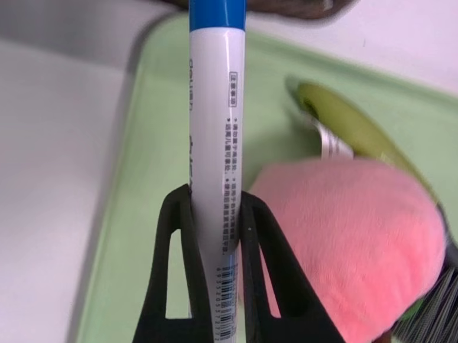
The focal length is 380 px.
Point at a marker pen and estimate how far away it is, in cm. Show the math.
Pixel: (217, 147)
Endpoints: (189, 185), (241, 185)
Size in pixels = 241 − 189 = 52 px
True size ≈ 1.6 cm
Distance from the camera = focal length × true size ÷ size in pixels = 380 × 1.6 ÷ 52 = 11.7 cm
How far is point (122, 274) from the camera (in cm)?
24.7
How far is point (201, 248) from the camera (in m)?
0.122
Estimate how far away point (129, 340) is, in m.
0.248
